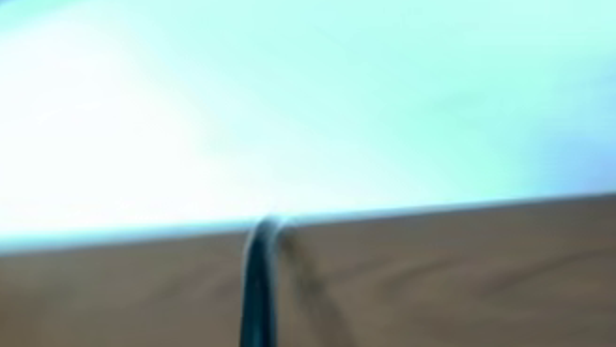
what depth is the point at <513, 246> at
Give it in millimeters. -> approximately 616 mm
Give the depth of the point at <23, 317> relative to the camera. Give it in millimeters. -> approximately 828 mm
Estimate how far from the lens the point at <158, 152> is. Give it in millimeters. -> approximately 700 mm
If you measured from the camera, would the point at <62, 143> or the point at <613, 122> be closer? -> the point at <613, 122>
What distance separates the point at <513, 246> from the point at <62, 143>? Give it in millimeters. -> approximately 523 mm
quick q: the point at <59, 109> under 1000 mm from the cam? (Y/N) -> Y
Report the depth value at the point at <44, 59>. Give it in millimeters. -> approximately 632 mm
